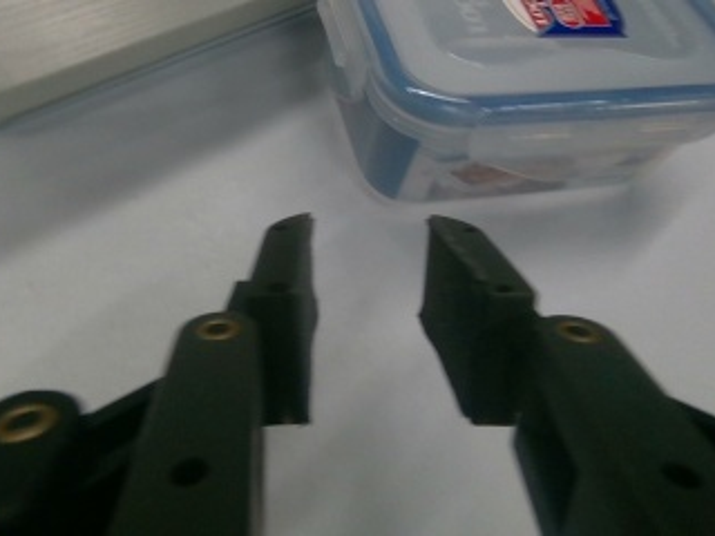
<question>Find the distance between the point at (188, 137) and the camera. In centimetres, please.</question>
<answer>The camera is separated from the point at (188, 137) by 16.1 centimetres.</answer>
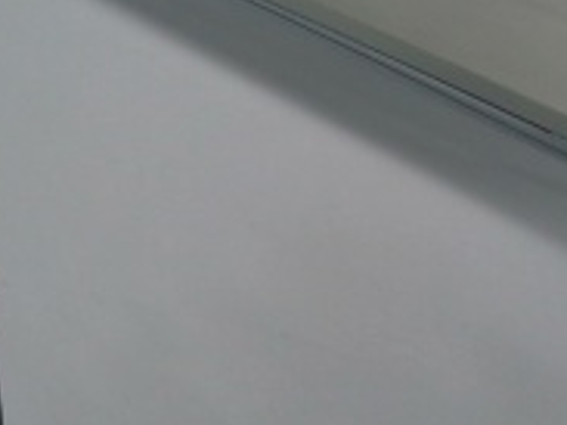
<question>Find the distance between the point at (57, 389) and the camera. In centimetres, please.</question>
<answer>The camera is separated from the point at (57, 389) by 18.7 centimetres.</answer>
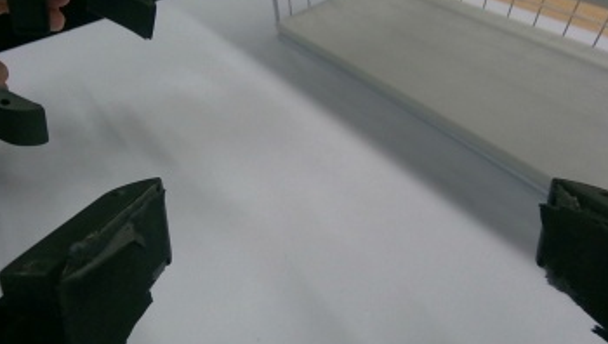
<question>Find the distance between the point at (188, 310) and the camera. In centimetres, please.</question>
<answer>The camera is separated from the point at (188, 310) by 20.1 centimetres.</answer>
